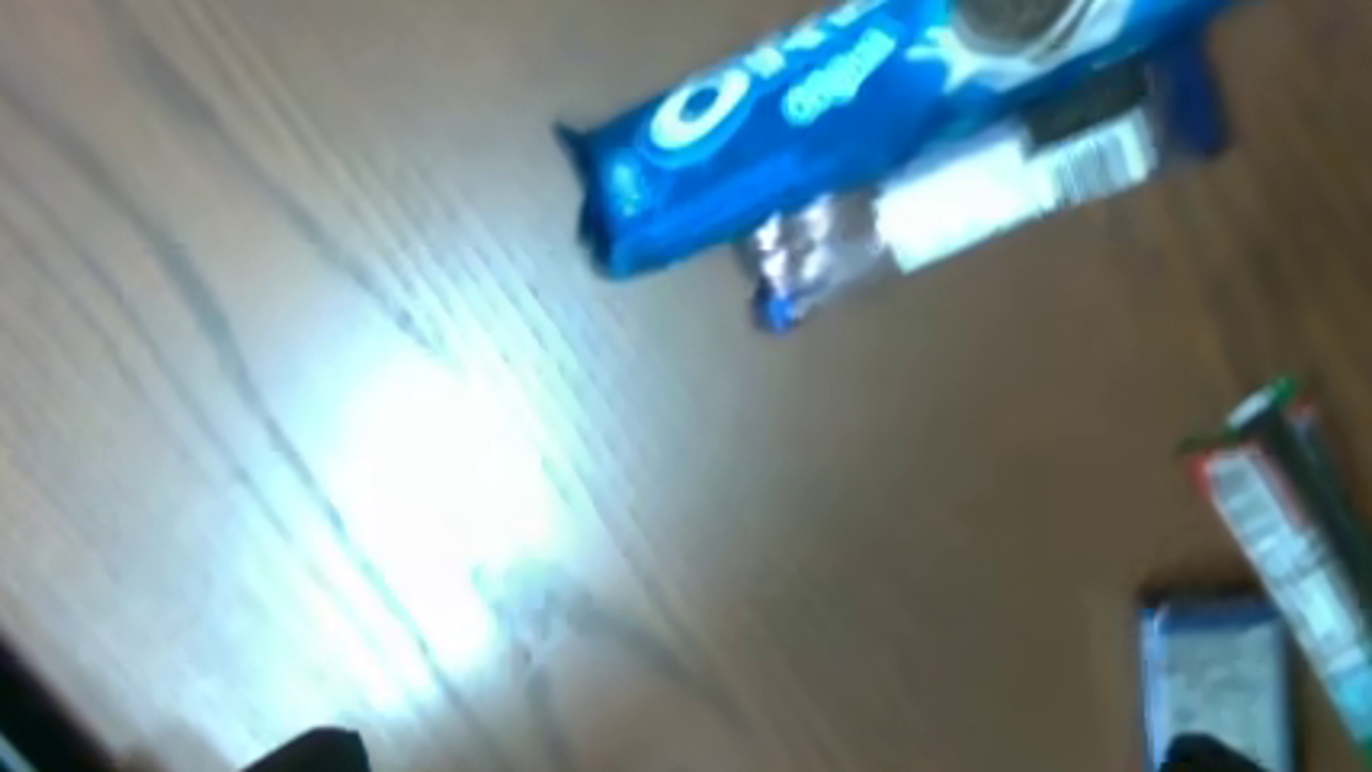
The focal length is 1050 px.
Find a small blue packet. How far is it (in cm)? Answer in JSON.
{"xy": [1216, 680], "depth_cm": 30.1}
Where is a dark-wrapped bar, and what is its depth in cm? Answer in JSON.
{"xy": [982, 203], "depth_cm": 28.2}
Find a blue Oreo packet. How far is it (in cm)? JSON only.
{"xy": [921, 49], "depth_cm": 26.0}
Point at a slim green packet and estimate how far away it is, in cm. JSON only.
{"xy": [1338, 610], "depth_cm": 29.5}
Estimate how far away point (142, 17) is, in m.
0.32
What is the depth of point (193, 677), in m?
0.37
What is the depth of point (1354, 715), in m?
0.30
